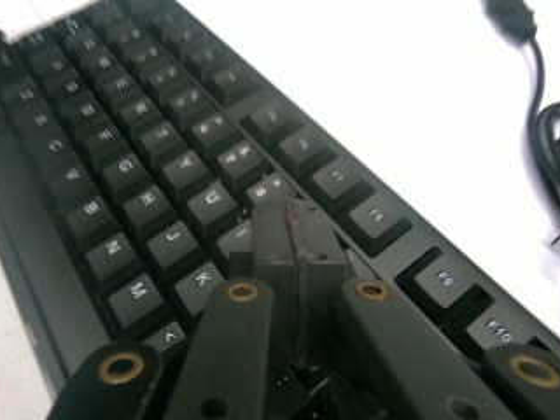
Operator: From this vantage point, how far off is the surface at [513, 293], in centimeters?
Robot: 14.0 cm.
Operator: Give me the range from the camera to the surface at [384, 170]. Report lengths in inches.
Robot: 6.5 in.
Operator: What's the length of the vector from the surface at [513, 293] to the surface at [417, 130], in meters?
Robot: 0.078 m.
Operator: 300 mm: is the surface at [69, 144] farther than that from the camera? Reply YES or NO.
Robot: NO.
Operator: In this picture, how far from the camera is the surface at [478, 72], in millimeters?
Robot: 196 mm.
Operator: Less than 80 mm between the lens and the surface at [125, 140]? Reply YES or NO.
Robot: NO.
